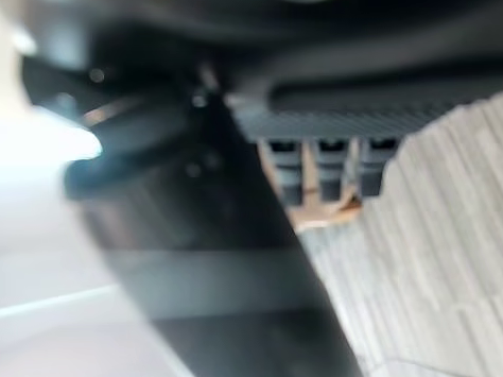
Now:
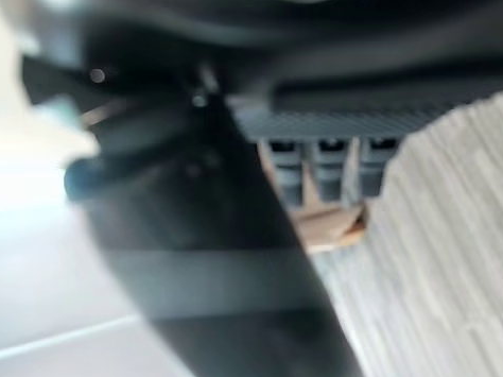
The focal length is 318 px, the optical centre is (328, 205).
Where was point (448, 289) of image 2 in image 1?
[440, 270]
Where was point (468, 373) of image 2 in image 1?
[453, 351]
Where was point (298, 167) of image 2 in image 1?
on the gripper
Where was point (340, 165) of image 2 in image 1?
on the gripper
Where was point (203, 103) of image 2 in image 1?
on the gripper
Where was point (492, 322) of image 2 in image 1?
[482, 303]
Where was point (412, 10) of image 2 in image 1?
on the gripper
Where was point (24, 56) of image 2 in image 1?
on the gripper
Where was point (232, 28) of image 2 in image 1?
on the gripper
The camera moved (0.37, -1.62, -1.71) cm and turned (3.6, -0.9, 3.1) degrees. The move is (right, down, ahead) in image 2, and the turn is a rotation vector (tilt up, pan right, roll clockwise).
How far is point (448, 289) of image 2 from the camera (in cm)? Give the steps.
Same point in image 1: (440, 270)
Lens distortion: small
With the camera's turn undone = (440, 270) rotated by (-3.6, 0.9, -3.1) degrees = (451, 285)
Disparity in y = 285 − 289 = -4 px, too small to triangulate
Estimated depth ≈ 99.1 cm
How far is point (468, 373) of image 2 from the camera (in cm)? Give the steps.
Same point in image 1: (453, 351)
Lens distortion: small
With the camera's turn undone = (453, 351) rotated by (-3.6, 0.9, -3.1) degrees = (471, 370)
Disparity in x = 471 − 468 = 3 px, too small to triangulate
Estimated depth ≈ 98.2 cm
